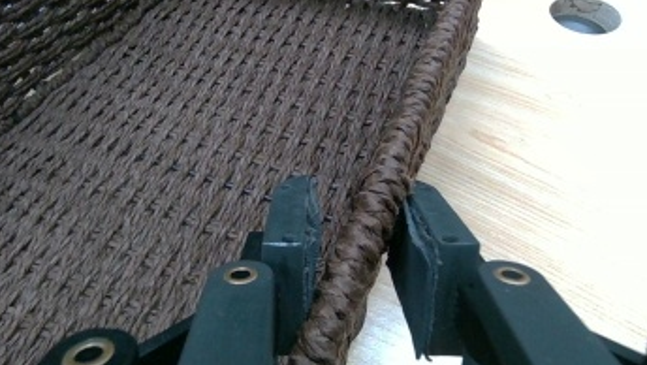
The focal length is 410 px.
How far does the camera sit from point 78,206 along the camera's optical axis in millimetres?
218

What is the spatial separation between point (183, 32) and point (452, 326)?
0.285 m

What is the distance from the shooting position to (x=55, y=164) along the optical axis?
0.235 meters

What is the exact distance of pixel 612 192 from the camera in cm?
22.2

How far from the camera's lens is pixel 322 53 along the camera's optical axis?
0.272 meters

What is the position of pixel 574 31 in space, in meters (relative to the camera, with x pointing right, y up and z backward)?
(0.184, 0.111, -0.301)

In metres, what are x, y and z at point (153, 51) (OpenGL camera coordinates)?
(-0.119, 0.092, -0.285)

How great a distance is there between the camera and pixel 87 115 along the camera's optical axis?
0.254 meters

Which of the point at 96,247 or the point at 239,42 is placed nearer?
the point at 96,247

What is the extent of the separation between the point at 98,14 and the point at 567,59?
1.072 feet

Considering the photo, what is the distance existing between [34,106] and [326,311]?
0.892ft

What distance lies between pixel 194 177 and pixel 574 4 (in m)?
0.312

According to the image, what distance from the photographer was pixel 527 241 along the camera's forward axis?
20.8 cm

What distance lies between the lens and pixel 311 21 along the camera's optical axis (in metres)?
0.292

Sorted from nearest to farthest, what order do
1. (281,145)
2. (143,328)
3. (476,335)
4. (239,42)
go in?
(476,335) < (143,328) < (281,145) < (239,42)

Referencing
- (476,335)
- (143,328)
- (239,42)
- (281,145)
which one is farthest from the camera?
(239,42)

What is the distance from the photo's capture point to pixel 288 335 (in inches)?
3.04

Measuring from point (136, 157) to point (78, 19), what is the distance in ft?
0.381

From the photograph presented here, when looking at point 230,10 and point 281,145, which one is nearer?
point 281,145

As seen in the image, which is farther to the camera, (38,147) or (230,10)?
(230,10)

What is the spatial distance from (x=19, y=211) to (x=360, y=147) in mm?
189

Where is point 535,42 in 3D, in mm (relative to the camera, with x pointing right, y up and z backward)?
(152, 101, -295)

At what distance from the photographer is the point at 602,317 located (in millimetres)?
186
